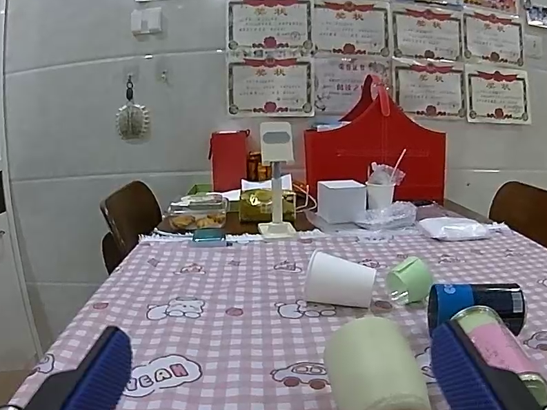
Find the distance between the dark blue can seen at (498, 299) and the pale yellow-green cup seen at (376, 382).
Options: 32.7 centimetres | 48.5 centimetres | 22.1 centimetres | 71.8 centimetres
22.1 centimetres
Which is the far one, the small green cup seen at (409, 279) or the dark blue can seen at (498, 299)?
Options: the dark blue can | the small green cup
the small green cup
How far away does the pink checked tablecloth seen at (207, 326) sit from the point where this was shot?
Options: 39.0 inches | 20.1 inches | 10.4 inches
20.1 inches
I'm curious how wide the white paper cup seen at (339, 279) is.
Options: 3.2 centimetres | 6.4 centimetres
6.4 centimetres
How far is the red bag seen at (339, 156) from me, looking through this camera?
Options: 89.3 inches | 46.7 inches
46.7 inches
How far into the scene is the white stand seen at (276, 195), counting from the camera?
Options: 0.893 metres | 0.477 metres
0.893 metres
